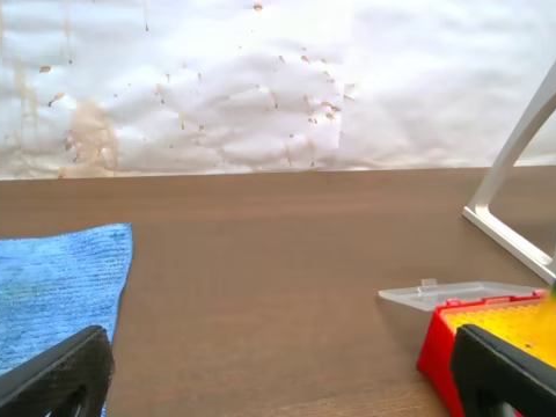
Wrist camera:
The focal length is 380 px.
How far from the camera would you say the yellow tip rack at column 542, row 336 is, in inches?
10.5
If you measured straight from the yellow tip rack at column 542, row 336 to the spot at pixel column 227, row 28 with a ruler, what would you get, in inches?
20.1
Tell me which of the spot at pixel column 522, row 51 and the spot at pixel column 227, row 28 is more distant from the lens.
spot at pixel column 522, row 51
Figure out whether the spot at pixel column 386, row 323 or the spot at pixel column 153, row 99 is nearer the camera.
spot at pixel column 386, row 323
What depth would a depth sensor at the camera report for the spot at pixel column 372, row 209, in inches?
21.5
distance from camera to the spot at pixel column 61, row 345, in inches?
3.3
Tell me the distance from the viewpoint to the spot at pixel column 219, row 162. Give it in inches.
24.2
